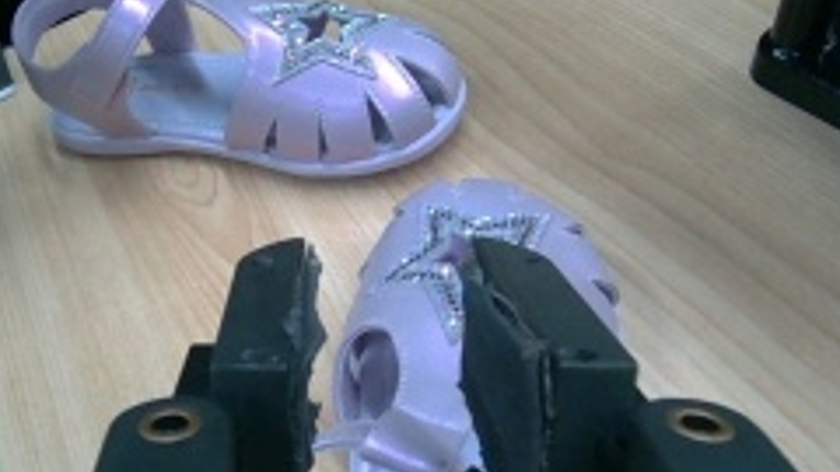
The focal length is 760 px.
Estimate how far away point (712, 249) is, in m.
0.223
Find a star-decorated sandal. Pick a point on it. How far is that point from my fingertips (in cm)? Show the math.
Where the fingertips would meet: at (384, 302), depth: about 11.2 cm
Star-decorated sandal: at (334, 103), depth: about 25.0 cm
Forward = object depth - fingertip depth = 25.0 - 11.2 = 13.8 cm
Right of the fingertips: about -0.5 cm
Down from the fingertips: about -5.7 cm
Total distance = sqrt(forward^2 + right^2 + down^2) = sqrt(13.8^2 + (-0.5)^2 + (-5.7)^2) = 14.9 cm
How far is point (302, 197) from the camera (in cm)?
27.7
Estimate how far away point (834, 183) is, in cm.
22.7
